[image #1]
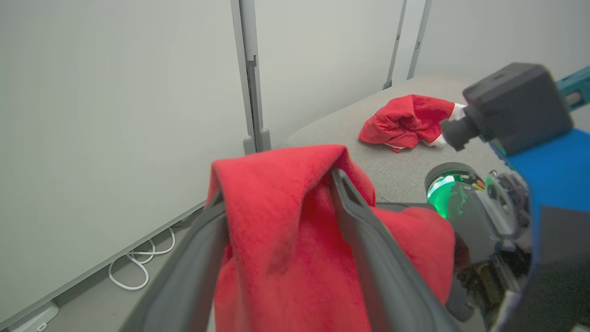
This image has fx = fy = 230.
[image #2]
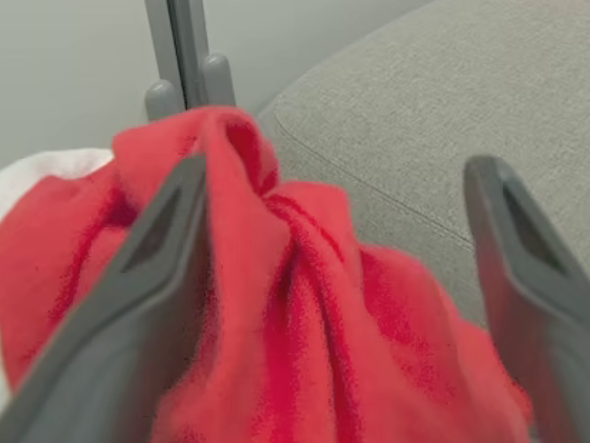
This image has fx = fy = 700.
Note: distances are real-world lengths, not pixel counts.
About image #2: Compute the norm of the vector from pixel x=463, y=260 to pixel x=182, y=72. 0.50 m
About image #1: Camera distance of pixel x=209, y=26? 0.57 m
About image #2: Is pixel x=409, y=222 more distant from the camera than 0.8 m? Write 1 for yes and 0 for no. 0
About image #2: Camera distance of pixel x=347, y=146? 0.51 m
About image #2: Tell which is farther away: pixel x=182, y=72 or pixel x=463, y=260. pixel x=182, y=72
